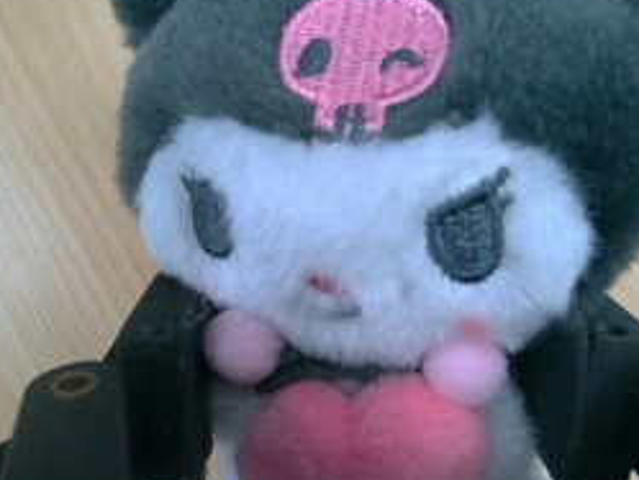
Query: please estimate depth for the plush toy @ (357, 198)
Tell me briefly.
Result: I'd say 6.5 centimetres.
Query: please estimate depth for the point at (445, 429)
Tell me briefly.
Result: I'd say 7.1 centimetres.
Query: please estimate depth for the point at (555, 370)
Tell me briefly.
Result: I'd say 7.8 centimetres.
